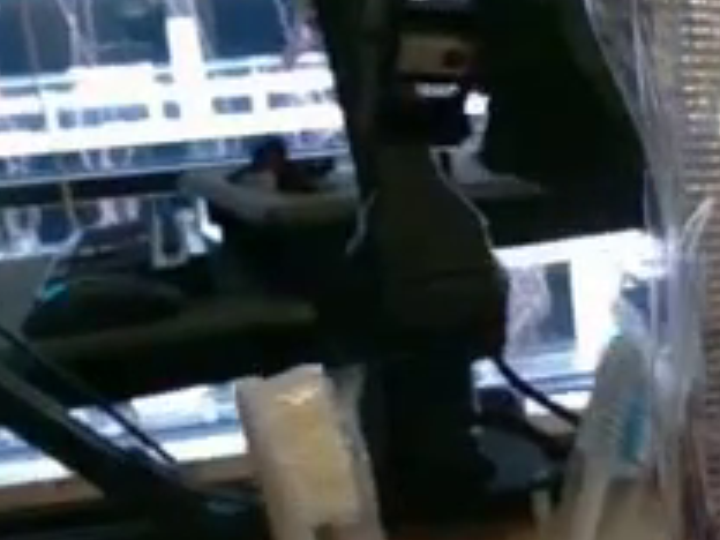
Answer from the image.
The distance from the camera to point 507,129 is 32.1 cm.
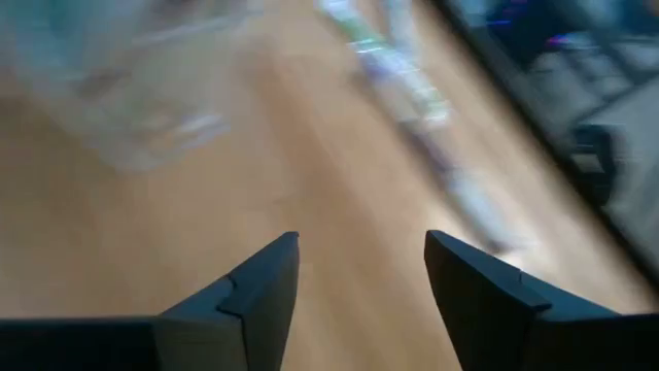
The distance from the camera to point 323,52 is 25.3 cm.
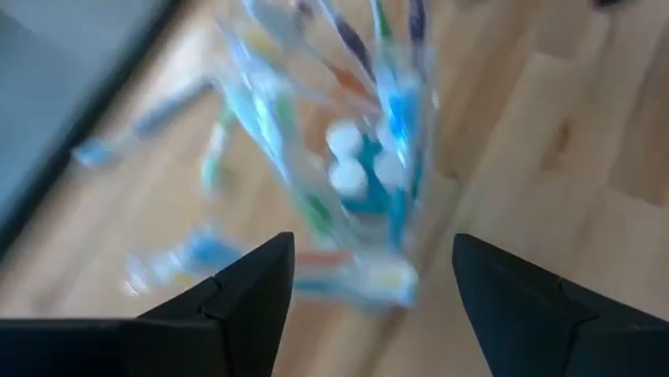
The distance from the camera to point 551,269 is 26.2 cm.
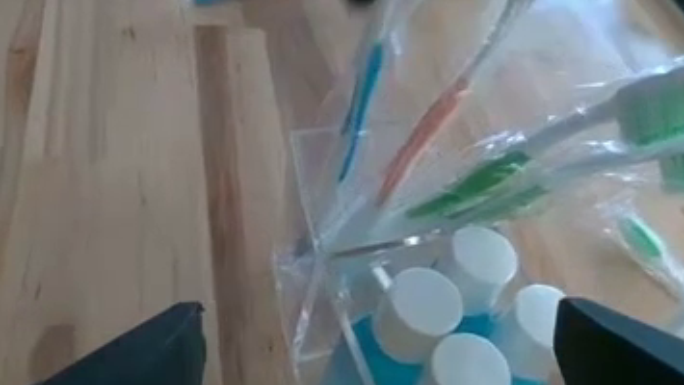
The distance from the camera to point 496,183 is 20.7 cm.
